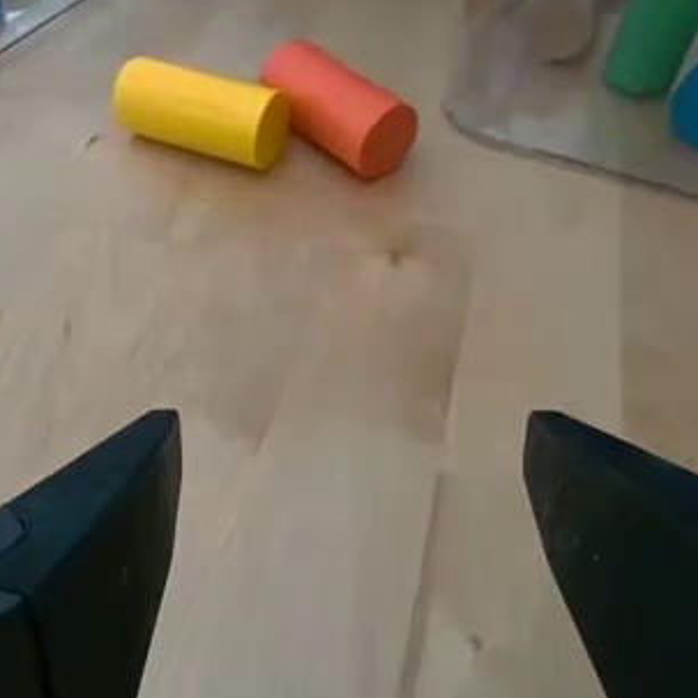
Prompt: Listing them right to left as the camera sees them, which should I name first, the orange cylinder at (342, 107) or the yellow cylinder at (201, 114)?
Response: The orange cylinder.

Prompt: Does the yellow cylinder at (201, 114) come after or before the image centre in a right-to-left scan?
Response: After.

